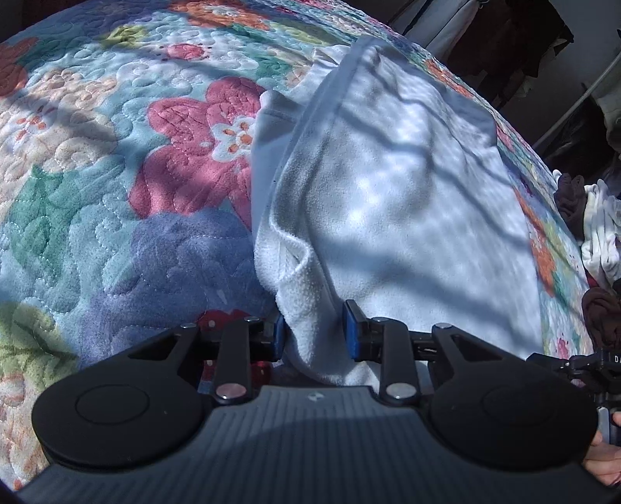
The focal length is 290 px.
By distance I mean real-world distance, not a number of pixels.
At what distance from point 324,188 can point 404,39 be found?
29.76 inches

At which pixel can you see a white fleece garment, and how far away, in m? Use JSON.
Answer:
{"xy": [388, 186], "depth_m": 0.202}

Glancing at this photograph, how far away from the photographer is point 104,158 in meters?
0.144

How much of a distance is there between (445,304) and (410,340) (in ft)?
0.345

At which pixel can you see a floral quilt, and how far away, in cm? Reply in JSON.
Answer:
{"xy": [116, 174], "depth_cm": 14.3}

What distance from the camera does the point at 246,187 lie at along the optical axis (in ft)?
0.589

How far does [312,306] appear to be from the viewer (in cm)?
12.2

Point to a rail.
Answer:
(578,102)

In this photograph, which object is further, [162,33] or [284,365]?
[162,33]

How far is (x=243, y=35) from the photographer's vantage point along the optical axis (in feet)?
0.943

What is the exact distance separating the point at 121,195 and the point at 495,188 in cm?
39.9

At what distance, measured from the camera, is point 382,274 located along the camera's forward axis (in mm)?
169

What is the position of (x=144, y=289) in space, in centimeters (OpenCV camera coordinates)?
(-8.1, 2.4, 12.1)

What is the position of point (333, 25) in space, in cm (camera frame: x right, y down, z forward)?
(4.0, -43.4, 46.9)

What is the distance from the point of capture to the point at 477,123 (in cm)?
41.6

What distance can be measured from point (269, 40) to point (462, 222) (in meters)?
0.309

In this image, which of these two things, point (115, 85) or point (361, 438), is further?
point (115, 85)

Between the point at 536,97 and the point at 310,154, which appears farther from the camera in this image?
the point at 536,97

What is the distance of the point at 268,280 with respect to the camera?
130 millimetres

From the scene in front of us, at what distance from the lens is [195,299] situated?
0.430ft
